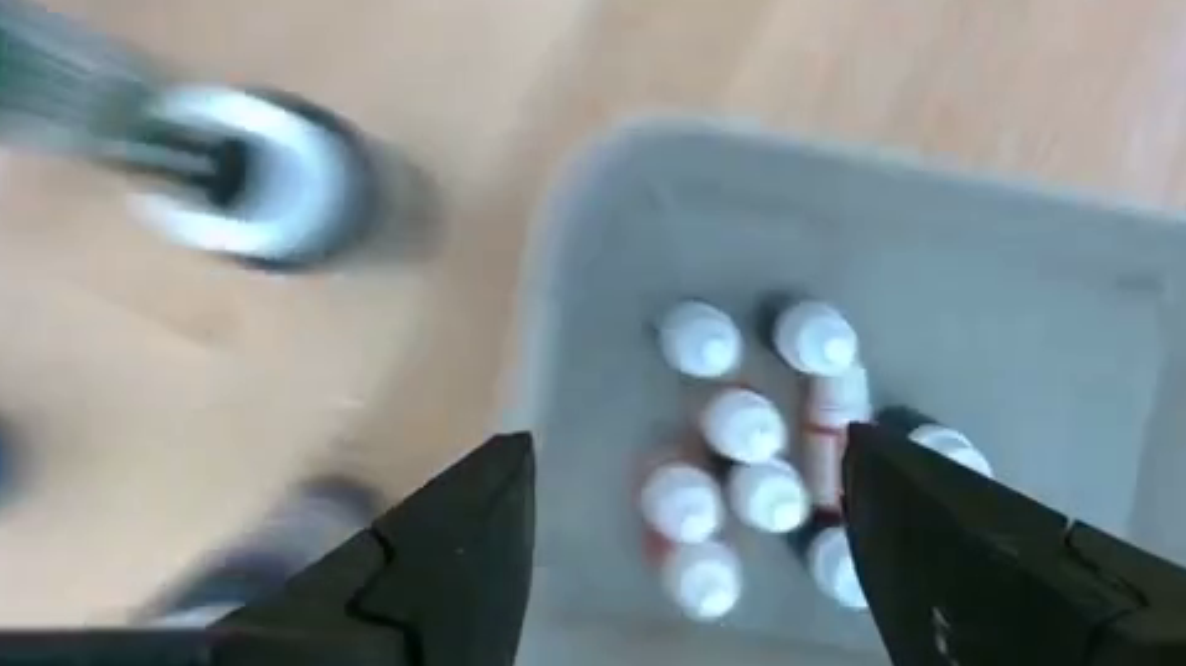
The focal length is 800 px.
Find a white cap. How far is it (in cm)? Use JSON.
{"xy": [741, 427], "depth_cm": 19.5}
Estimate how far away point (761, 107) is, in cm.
23.0
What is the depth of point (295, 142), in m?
0.133
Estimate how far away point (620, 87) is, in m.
0.227
